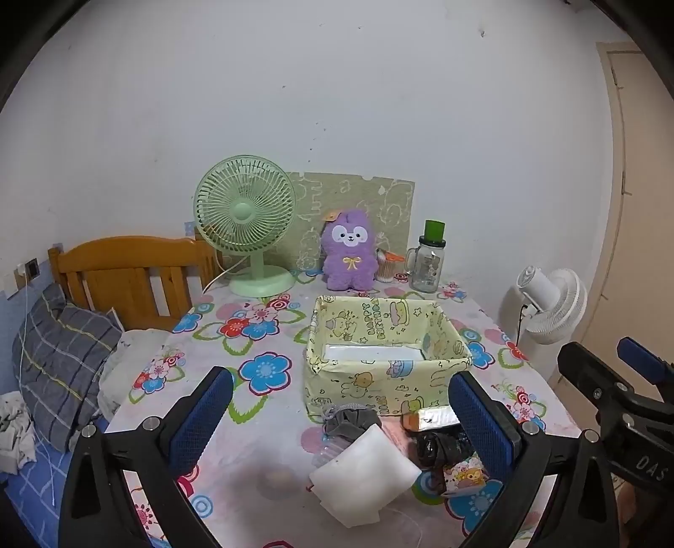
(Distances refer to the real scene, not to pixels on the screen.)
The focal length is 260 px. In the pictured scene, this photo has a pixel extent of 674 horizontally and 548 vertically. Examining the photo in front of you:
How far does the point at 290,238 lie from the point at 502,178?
0.720 meters

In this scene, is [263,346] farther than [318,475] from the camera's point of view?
Yes

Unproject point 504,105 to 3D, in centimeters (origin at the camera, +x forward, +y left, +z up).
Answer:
(55.3, -54.6, 62.6)

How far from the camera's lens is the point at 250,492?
201 millimetres

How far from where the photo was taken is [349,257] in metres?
0.630

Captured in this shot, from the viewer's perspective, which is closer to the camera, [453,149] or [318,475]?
[318,475]

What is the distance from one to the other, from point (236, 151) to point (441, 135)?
588 mm

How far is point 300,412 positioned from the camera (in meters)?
0.312

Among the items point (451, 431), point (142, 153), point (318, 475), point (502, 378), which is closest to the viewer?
point (318, 475)

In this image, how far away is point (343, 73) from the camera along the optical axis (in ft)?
1.708

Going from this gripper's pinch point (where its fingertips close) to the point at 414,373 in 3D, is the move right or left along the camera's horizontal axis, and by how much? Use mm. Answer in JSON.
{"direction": "right", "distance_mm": 84}

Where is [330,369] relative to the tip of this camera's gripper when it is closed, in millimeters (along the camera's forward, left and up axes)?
(130, 9, -42)

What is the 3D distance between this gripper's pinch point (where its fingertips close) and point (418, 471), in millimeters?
165

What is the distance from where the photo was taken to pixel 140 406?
26.6 cm

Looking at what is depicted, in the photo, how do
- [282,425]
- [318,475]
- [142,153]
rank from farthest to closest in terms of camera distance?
1. [142,153]
2. [282,425]
3. [318,475]

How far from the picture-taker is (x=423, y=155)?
64.1 cm

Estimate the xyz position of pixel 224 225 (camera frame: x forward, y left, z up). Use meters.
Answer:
(0.472, 0.230, 0.139)

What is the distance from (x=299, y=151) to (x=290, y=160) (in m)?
0.037

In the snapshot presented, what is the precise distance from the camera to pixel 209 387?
84 mm

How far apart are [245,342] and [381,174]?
0.557m

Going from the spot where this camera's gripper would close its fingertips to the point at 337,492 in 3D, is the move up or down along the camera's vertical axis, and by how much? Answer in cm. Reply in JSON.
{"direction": "down", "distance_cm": 14.8}

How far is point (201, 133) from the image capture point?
1.832 feet

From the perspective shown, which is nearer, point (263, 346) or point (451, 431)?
point (451, 431)

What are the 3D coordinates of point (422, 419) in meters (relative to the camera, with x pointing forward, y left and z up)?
(0.236, -0.086, -0.129)

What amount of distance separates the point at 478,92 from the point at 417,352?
80.6cm

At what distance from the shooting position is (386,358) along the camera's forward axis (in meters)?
0.404

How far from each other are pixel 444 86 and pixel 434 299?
64.1cm
